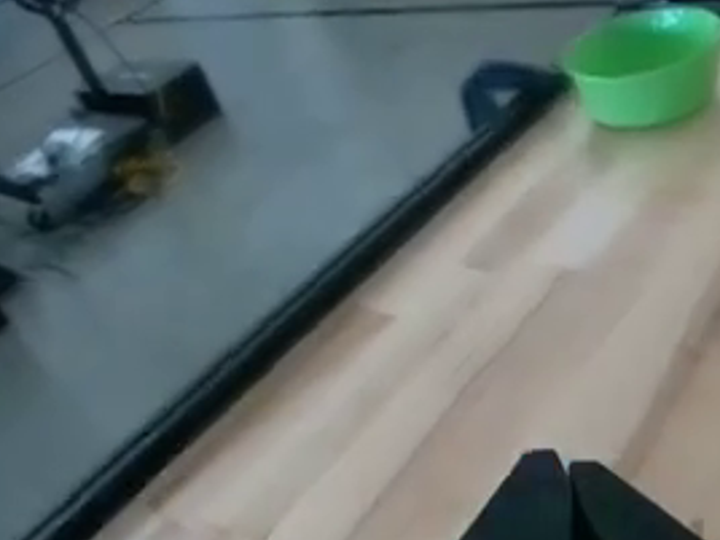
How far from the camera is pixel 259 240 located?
8.603 ft

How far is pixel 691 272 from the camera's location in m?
0.46

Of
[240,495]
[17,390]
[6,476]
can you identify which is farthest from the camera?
[17,390]

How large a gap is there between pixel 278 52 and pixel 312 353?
3.62 m

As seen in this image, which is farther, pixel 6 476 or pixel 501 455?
pixel 6 476

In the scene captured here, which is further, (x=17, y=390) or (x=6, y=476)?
(x=17, y=390)

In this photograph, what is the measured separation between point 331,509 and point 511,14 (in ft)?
10.71

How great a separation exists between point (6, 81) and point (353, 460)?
4144mm

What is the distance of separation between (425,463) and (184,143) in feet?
10.46

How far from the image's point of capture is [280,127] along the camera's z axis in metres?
3.29

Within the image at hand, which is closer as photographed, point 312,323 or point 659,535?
point 659,535

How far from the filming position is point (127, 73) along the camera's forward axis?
141.17 inches

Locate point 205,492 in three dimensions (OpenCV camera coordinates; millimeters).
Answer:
(-78, 116, 458)

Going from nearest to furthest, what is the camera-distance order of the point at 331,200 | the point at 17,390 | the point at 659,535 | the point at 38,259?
the point at 659,535, the point at 17,390, the point at 331,200, the point at 38,259

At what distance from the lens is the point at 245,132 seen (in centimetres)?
334.7

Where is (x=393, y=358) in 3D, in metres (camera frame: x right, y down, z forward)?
(0.020, 0.051, 0.495)

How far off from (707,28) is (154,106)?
9.719 ft

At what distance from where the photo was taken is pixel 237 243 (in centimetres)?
265.5

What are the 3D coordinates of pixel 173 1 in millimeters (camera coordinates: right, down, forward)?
(-1008, -1485, 5202)

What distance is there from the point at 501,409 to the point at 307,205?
90.45 inches

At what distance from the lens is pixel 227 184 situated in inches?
119.57

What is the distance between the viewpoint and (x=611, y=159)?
59.0cm

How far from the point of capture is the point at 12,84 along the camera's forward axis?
13.860 ft
